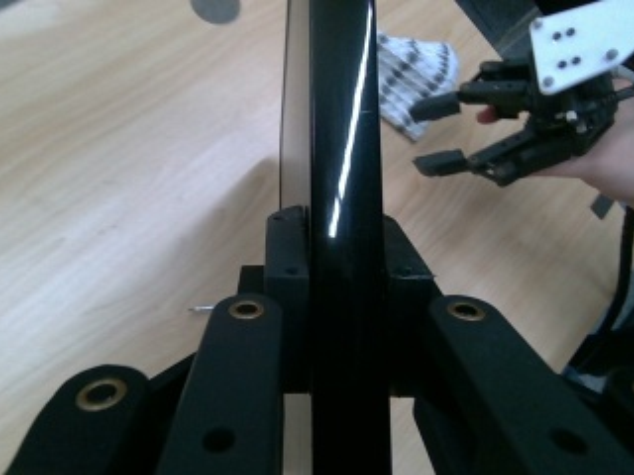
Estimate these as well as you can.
When the surface at (34, 56) and the surface at (314, 94) are compared by distance to the camera, the closer is the surface at (314, 94).
The camera is separated from the surface at (599, 287) by 0.507 metres.
The surface at (359, 329) and the surface at (450, 355) sit about 0.018 metres from each other.
Between the surface at (359, 329) and the surface at (411, 410), the object deeper in the scene is the surface at (411, 410).
The z-distance from the camera to the surface at (450, 355) is 0.067 metres.
Judging by eye, the surface at (359, 187) is 0.085 metres from the camera.
The distance separating the surface at (314, 94) and the surface at (359, 187) is roughly 0.021 metres.
